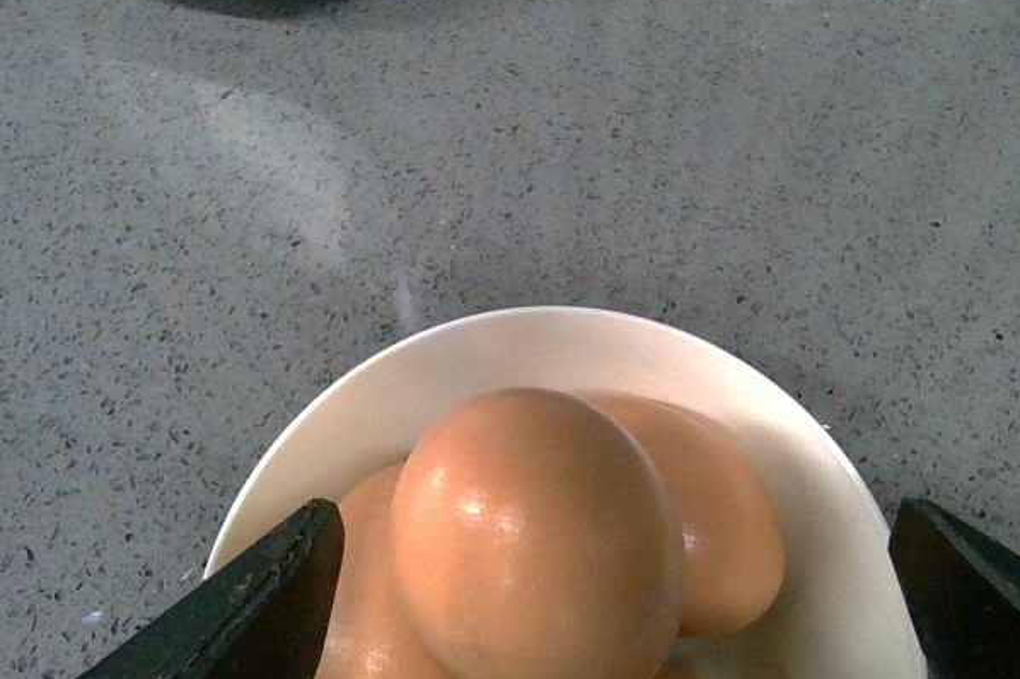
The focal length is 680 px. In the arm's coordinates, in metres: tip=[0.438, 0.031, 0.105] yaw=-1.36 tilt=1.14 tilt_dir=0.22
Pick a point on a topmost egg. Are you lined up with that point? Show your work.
Topmost egg: at (538, 546)
Spot straight below the gripper: (600, 519)
Error right in the picture ≈ -0.008 m
Error up in the picture ≈ -0.010 m
Picture right, in the arm's axes = (cos(yaw), sin(yaw)) = (cos(-1.36), sin(-1.36)) = (0.209, -0.978)
Picture up, in the arm's axes = (-sin(yaw), cos(yaw)) = (0.978, 0.209)
Move = error right × picture right + error up × picture up = -0.008 × (0.209, -0.978) + (-0.010) × (0.978, 0.209) = (-0.011, 0.006) m
Goal = tip + move = (0.438, 0.031) + (-0.011, 0.006) = (0.427, 0.037) m
Length of the move = √((-0.011)² + 0.006²) = 0.013 m
Lined up (within 0.02 m)? 0.013 < 0.02, so yes
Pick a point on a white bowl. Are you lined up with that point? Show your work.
White bowl: at (840, 531)
Spot straight below the gripper: (600, 519)
Error right in the picture ≈ 0.043 m
Error up in the picture ≈ 0.005 m
Picture right, in the arm's axes = (cos(yaw), sin(yaw)) = (cos(-1.36), sin(-1.36)) = (0.209, -0.978)
Picture up, in the arm's axes = (-sin(yaw), cos(yaw)) = (0.978, 0.209)
Move = error right × picture right + error up × picture up = 0.043 × (0.209, -0.978) + 0.005 × (0.978, 0.209) = (0.014, -0.041) m
Goal = tip + move = (0.438, 0.031) + (0.014, -0.041) = (0.452, -0.010) m
Length of the move = √(0.014² + (-0.041)²) = 0.043 m
Lined up (within 0.02 m)? 0.043 ≥ 0.02, so no
